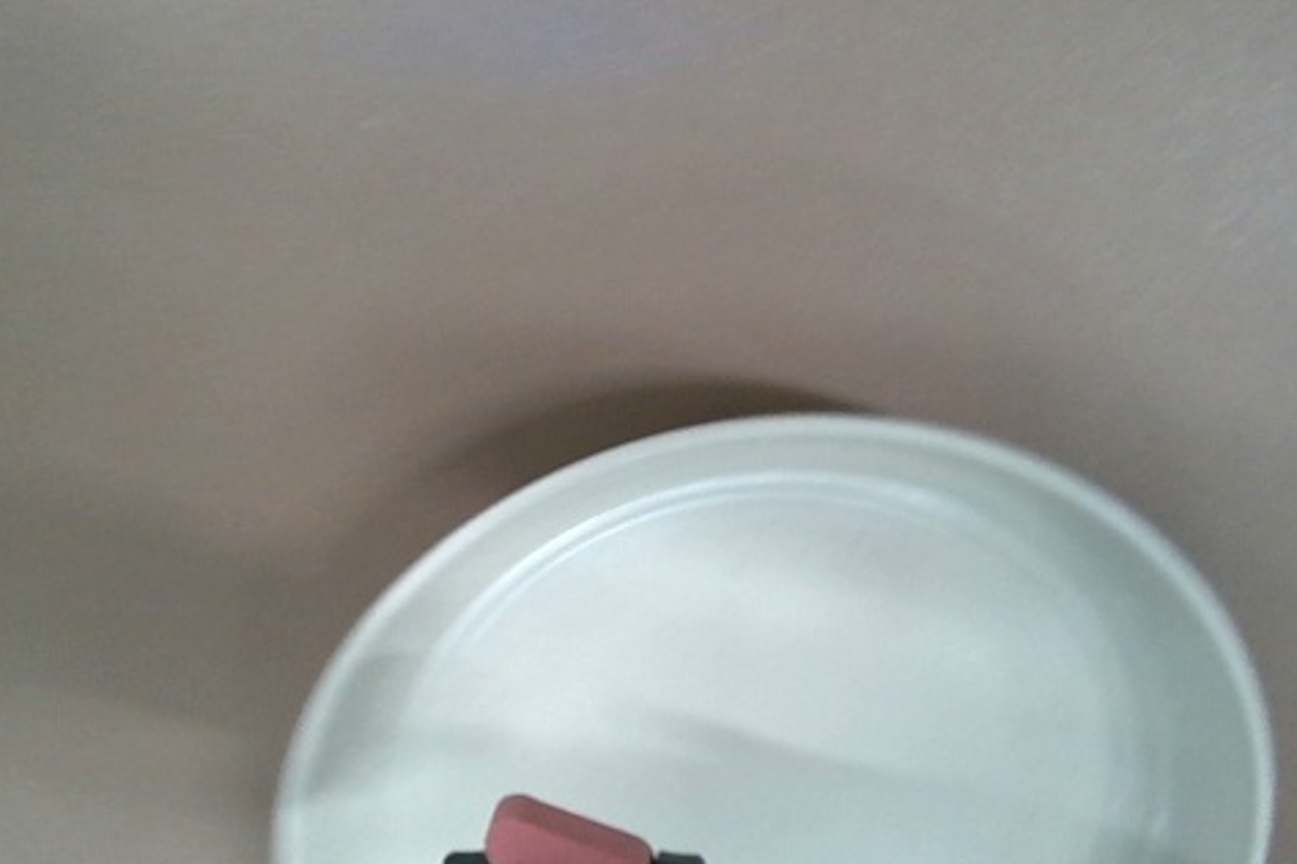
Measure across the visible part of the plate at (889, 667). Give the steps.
Actual size: about 18.4 cm
Edge pixels: (338, 655), (1271, 809)
Apparent size = sqrt((1271 - 338)^2 + (809 - 655)^2) = 946 px
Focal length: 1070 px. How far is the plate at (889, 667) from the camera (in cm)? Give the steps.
Depth = focal length * actual size / apparent size = 1070 * 18.4 / 946 = 20.8 cm
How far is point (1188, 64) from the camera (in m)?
0.183
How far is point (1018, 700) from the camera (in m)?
0.222
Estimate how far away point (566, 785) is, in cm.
22.7
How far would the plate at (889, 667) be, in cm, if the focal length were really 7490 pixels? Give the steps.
Depth = focal length * actual size / apparent size = 7490 * 18.4 / 946 = 145.7 cm
